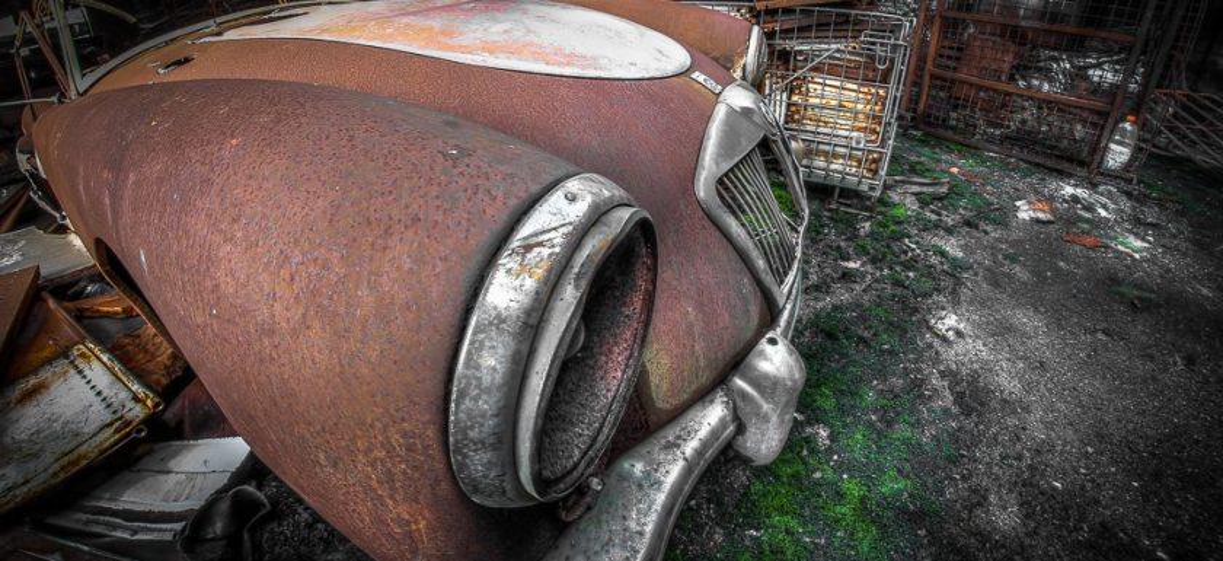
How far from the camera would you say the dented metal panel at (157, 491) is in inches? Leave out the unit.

31.7

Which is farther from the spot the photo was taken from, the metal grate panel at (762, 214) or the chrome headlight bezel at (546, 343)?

metal grate panel

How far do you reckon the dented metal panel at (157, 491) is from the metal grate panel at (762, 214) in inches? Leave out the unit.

29.3

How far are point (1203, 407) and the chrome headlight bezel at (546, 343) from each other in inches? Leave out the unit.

42.3

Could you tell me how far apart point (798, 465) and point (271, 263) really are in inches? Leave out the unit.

27.6

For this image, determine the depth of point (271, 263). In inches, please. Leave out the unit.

18.7

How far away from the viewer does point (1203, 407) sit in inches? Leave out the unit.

40.4

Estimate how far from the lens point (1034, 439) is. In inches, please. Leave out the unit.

38.0

